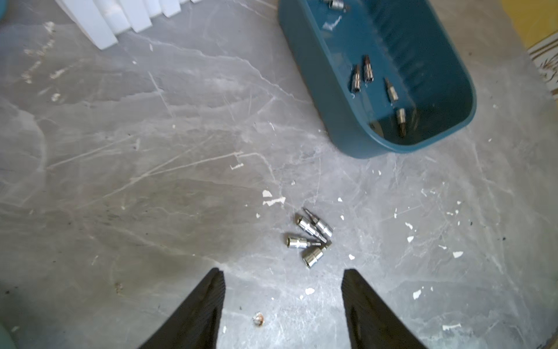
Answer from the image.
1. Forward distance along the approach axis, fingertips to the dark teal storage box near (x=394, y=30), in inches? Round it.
About 10 inches along the axis.
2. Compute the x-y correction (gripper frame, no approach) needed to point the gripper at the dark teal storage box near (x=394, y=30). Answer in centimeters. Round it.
Shift 15 centimeters right and 13 centimeters up.
